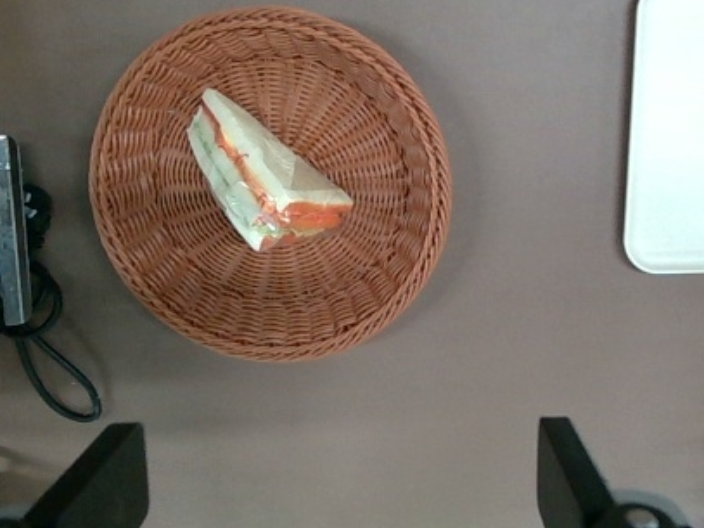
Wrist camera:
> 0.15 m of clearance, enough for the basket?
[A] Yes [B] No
B
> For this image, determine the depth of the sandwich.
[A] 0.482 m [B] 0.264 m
A
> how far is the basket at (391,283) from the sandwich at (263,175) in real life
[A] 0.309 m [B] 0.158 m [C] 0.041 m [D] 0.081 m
B
